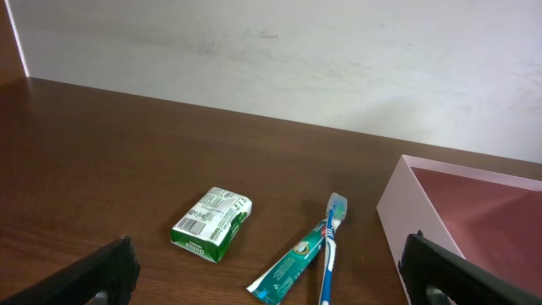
Question: Which of the toothbrush seen at x=337, y=202 or the toothpaste tube seen at x=269, y=287 sits with a smaller gap to the image's upper border?
Answer: the toothbrush

Question: To close up the packing gap between the gripper and the toothbrush seen at x=337, y=202, which direction should the toothbrush seen at x=337, y=202 be pushed, as seen from the camera, right or left?
Answer: left

Question: If this photo were mirrored horizontally, on which side of the gripper would the toothbrush seen at x=337, y=202 appear, left or right?
Answer: left

Question: If the robot must leave behind whichever item appears nearer the bottom of the photo, which of the toothbrush seen at x=337, y=202 or the toothpaste tube seen at x=269, y=287 does it take?
Answer: the toothbrush

